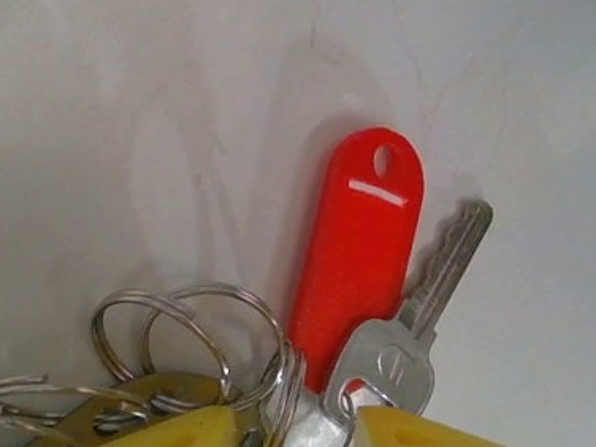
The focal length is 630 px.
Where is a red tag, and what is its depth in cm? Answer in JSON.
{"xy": [371, 194], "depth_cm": 11.0}
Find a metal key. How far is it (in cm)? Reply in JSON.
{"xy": [385, 355], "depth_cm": 11.4}
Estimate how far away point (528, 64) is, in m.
0.13
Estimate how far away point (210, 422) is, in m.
0.08
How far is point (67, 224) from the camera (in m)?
0.09
